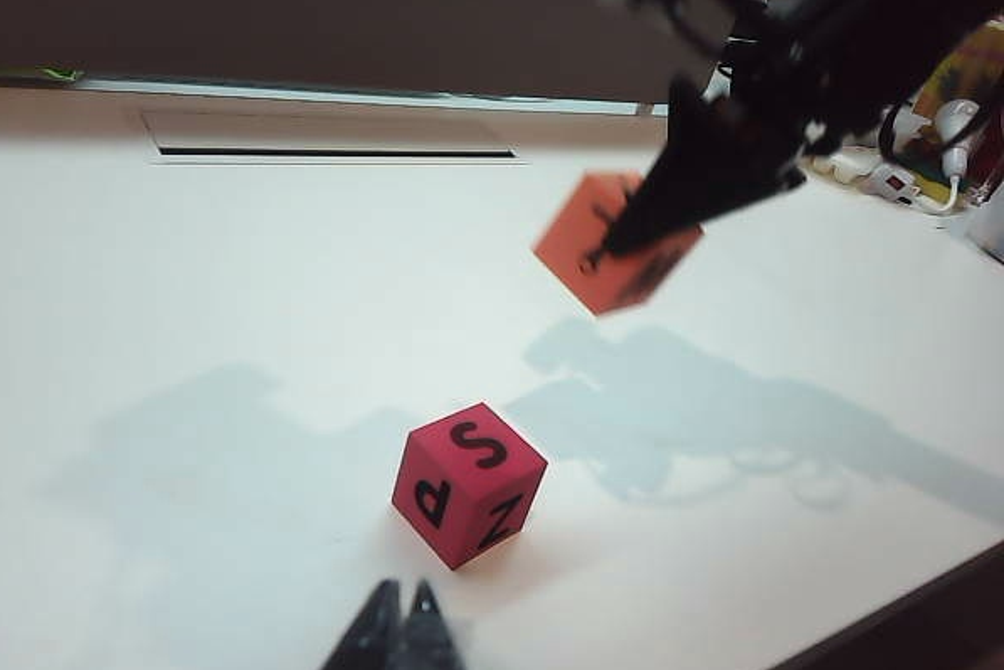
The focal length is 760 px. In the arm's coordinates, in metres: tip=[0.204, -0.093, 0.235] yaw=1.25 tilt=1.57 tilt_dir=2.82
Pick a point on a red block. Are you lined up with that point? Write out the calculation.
Red block: pixel (466, 482)
Where the gripper would land if lowered vertically: below the image
Gap right in the image ≈ 0.033 m
Gap up in the image ≈ 0.202 m
Image right, in the arm's axes = (cos(yaw), sin(yaw)) = (cos(1.25), sin(1.25)) = (0.315, 0.949)
Image up, in the arm's axes = (-sin(yaw), cos(yaw)) = (-0.949, 0.315)
Move = gap right × image right + gap up × image up = 0.033 × (0.315, 0.949) + 0.202 × (-0.949, 0.315) = (-0.181, 0.095) m
New position = tip + move = (0.204, -0.093) + (-0.181, 0.095) = (0.023, 0.002) m
Length of the move = √((-0.181)² + 0.095²) = 0.204 m
Lined up (within 0.02 m)? 0.204 ≥ 0.02, so no
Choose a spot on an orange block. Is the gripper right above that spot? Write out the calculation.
Orange block: pixel (574, 243)
Where the gripper would land if lowered vertically: below the image
Gap right in the image ≈ 0.065 m
Gap up in the image ≈ 0.269 m
Image right, in the arm's axes = (cos(yaw), sin(yaw)) = (cos(1.25), sin(1.25)) = (0.315, 0.949)
Image up, in the arm's axes = (-sin(yaw), cos(yaw)) = (-0.949, 0.315)
Move = gap right × image right + gap up × image up = 0.065 × (0.315, 0.949) + 0.269 × (-0.949, 0.315) = (-0.235, 0.146) m
New position = tip + move = (0.204, -0.093) + (-0.235, 0.146) = (-0.031, 0.053) m
Length of the move = √((-0.235)² + 0.146²) = 0.277 m
Lined up (within 0.02 m)? 0.277 ≥ 0.02, so no
